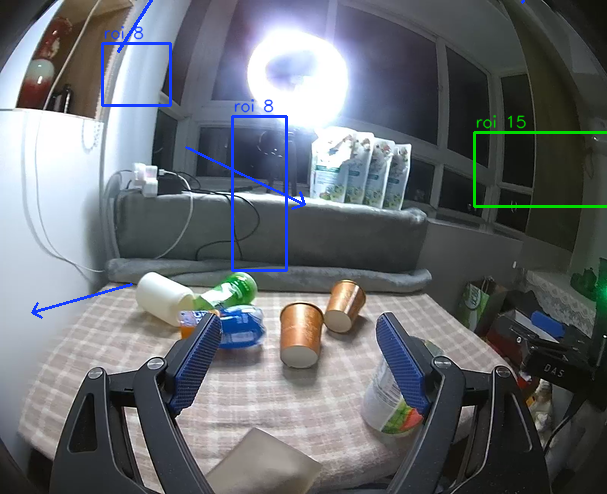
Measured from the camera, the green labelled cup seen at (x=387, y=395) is 7.5 inches away.
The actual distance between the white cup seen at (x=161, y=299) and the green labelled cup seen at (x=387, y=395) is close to 13.5 inches.
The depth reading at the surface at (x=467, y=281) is 27.4 inches.
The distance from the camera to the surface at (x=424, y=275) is 22.2 inches.
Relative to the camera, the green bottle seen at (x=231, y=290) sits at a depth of 15.4 inches.
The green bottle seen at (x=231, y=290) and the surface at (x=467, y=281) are 31.6 inches apart.
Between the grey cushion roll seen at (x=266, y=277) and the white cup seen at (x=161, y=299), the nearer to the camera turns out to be the white cup.
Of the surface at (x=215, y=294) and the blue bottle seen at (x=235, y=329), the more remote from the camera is the surface at (x=215, y=294).
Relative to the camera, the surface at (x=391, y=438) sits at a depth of 7.5 inches.
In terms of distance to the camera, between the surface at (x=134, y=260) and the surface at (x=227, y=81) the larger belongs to the surface at (x=227, y=81).
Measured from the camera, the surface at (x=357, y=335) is 15.5 inches away.
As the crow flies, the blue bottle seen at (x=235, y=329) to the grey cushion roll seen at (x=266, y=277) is 8.4 inches.
